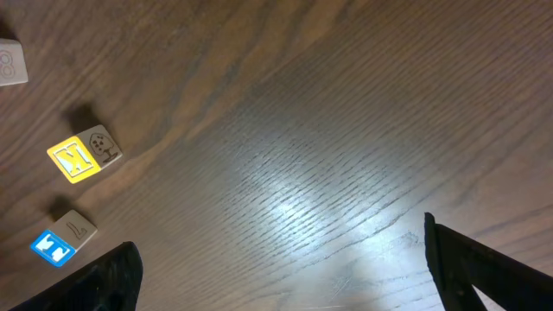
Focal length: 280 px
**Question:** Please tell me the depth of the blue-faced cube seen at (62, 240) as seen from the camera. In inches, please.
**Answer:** 9.2 inches.

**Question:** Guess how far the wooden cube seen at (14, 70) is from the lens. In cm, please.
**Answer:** 20.4 centimeters.

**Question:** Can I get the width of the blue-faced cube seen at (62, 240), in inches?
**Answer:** About 1.2 inches across.

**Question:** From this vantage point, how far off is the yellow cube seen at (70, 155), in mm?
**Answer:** Depth: 203 millimeters.

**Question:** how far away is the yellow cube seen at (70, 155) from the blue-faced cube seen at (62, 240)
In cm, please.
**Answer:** Roughly 8.4 centimeters.

